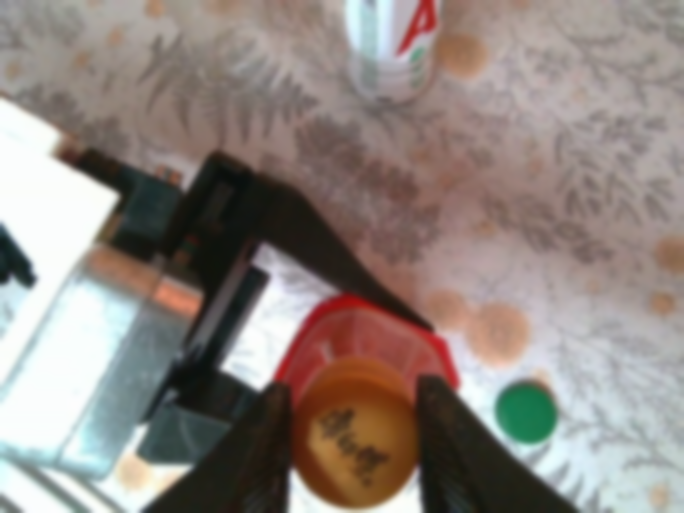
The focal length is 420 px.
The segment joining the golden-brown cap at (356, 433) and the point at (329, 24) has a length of 347 mm.
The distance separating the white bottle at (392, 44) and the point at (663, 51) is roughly 231 mm.
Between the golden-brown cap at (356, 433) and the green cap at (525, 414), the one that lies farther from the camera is the green cap.
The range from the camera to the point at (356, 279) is 148 mm.
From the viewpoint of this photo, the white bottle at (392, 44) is 253 mm away.
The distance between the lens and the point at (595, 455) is 289 mm.
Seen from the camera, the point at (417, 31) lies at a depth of 247 mm.
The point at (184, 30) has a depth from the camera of 280 mm.
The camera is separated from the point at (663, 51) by 321 mm.
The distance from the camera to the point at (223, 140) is 338 mm.
